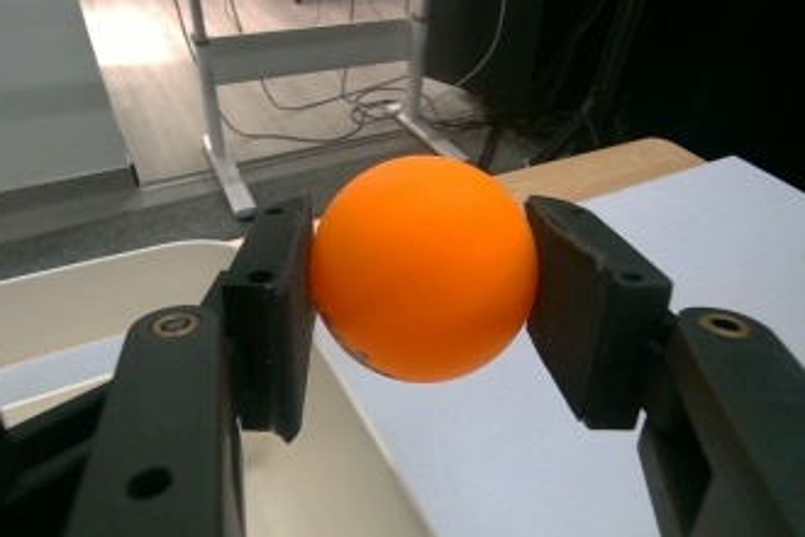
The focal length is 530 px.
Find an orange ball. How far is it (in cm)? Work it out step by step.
Position in the image: (423, 255)
Opposite edges: (423, 157), (423, 382)
Size in the image = 382 - 157 = 225 px
Physical size ~ 4.5 cm
Depth = focal length * physical size / size in the image = 530 * 4.5 / 225 = 10.6 cm
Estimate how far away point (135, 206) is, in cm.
162.6
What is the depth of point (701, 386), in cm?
6.6
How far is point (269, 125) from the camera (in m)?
2.09
